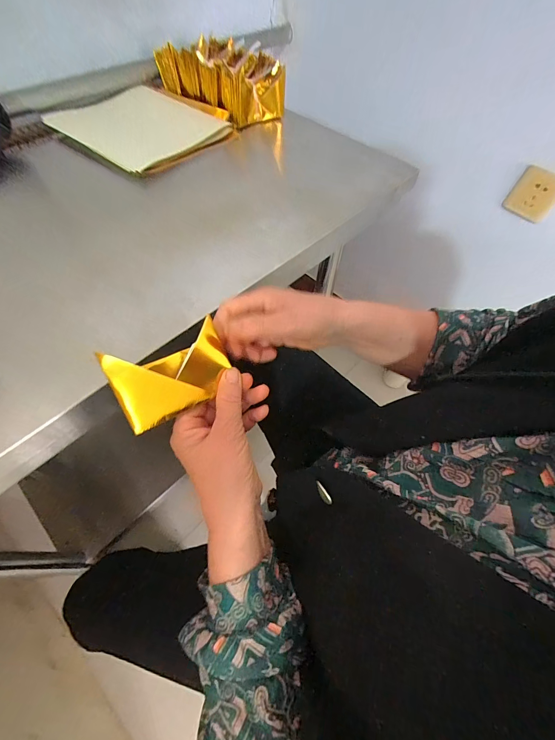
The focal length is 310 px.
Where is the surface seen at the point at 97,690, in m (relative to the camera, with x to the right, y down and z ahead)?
(-0.393, 0.699, 0.683)

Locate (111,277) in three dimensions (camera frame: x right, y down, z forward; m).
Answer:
(-0.202, -0.112, 0.380)

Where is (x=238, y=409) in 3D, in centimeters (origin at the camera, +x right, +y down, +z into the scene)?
(-3.4, 3.4, 26.8)

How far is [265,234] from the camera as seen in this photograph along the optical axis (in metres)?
0.436

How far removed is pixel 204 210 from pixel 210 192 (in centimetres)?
3.4

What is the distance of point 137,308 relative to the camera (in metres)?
0.361

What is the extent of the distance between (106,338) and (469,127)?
0.698m

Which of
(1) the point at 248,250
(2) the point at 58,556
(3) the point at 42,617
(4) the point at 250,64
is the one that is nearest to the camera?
(1) the point at 248,250

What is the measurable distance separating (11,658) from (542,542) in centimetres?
88.8

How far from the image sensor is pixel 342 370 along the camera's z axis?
528 millimetres

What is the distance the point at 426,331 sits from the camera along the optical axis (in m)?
0.337

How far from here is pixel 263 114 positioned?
57.8 centimetres

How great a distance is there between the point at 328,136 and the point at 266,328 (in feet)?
1.672

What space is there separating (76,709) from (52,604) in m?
0.242

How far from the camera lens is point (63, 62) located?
71.2 cm

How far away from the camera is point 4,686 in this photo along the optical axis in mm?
533

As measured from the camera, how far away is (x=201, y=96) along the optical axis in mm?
591

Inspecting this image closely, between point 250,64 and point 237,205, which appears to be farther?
point 250,64

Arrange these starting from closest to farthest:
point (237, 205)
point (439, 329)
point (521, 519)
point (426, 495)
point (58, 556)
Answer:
point (521, 519) → point (426, 495) → point (439, 329) → point (237, 205) → point (58, 556)

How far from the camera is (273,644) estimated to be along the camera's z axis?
8.72 inches

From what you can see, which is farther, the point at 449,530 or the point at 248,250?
the point at 248,250

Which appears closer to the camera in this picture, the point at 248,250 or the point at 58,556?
the point at 248,250

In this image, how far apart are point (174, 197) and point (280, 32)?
2.016 ft
